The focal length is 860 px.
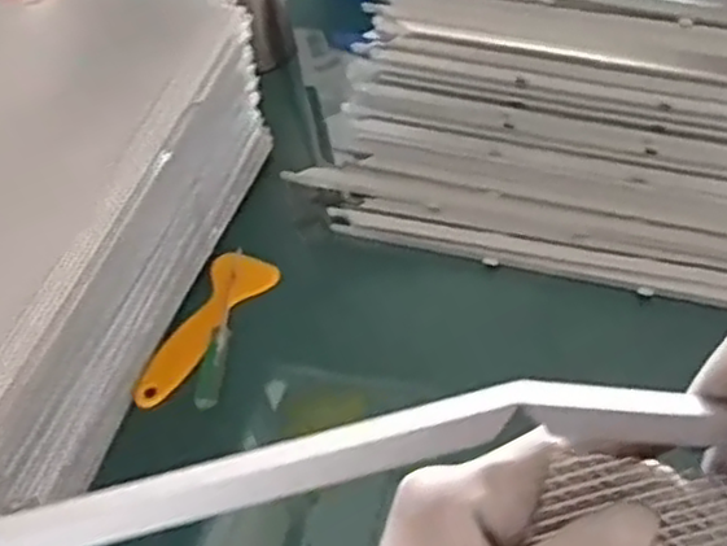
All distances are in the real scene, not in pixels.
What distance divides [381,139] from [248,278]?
14.9 cm

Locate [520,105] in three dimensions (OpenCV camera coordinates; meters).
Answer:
(0.118, -0.126, 0.633)

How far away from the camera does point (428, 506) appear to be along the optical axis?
0.26 m

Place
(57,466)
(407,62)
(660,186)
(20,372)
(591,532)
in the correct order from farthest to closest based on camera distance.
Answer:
(407,62) > (660,186) > (57,466) > (20,372) > (591,532)

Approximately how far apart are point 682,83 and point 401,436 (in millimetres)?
457

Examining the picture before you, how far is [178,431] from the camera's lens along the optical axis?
1.876ft

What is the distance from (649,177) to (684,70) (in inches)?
3.38

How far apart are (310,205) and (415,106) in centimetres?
11.2

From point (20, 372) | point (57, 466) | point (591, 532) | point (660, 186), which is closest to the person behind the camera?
point (591, 532)

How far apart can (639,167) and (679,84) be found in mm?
70

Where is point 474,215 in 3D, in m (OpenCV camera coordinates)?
(0.081, -0.042, 0.623)

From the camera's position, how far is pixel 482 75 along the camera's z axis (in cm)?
64.3

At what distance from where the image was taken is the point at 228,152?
636 millimetres

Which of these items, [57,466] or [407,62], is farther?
[407,62]

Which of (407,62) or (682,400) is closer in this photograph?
(682,400)

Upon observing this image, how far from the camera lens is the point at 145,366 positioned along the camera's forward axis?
0.58m

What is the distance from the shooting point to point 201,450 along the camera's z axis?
57.4 cm

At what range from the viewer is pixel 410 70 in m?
0.66

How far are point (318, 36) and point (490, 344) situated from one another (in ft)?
1.50

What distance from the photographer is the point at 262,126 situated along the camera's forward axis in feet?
2.27

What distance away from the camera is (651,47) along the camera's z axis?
618 millimetres

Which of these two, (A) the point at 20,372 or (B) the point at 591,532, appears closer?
(B) the point at 591,532

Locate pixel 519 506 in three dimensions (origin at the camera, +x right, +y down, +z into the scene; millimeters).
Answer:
(47, 70, 258)
